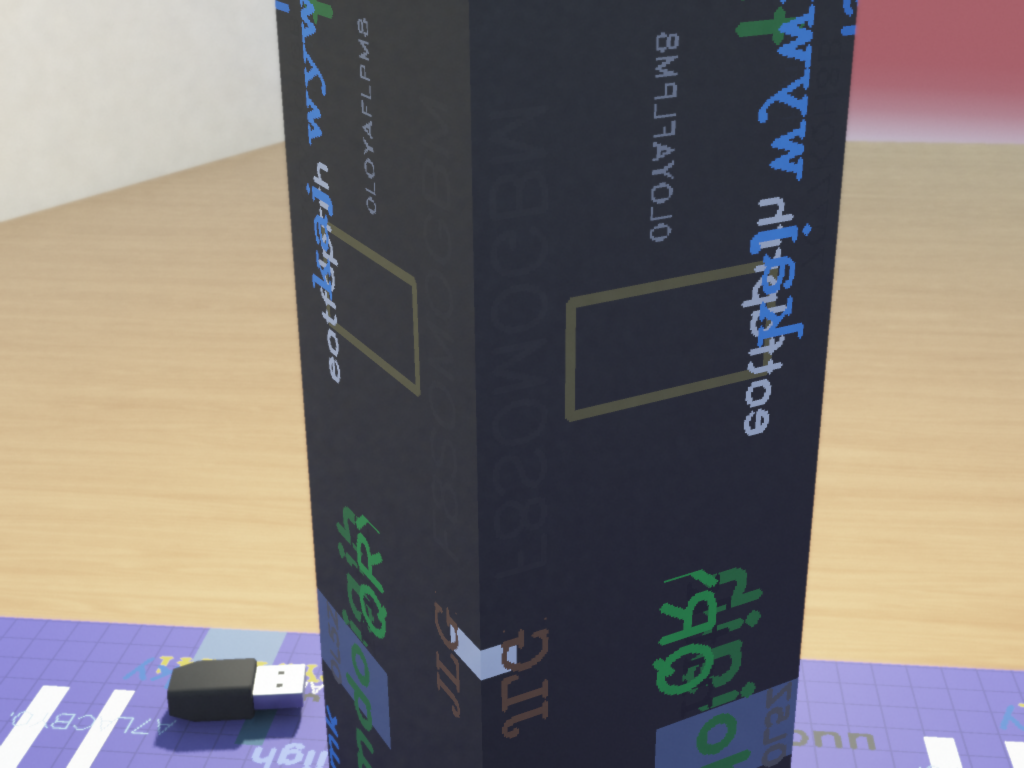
**Question:** the plug located at <233, 689> or the point at <567, 388> nearer to camera
**Answer:** the point at <567, 388>

**Question:** the point at <130, 101> or the point at <238, 498> nearer to camera
**Answer:** the point at <238, 498>

**Question:** the point at <797, 748> or the point at <736, 557> nearer to camera
**Answer:** the point at <736, 557>

**Question:** Based on this photo, what's the distance between the point at <790, 509> and the plug located at <233, 689> in centimeters? No need to be exact.
**Answer:** roughly 16 cm

**Question:** Find the distance between the point at <300, 293> and the point at <736, 557>. Answer in centimeters. No need to be exact.
**Answer:** roughly 9 cm

**Question:** Kindly provide the distance between the point at <797, 748> and the point at <238, 498>. Answer in centimeters. No need to be exact.
**Answer:** roughly 201 cm

**Question:** How far is it from the point at <130, 101> over to the point at <567, 388> in centimeters? No need to be exact.
**Answer:** roughly 411 cm

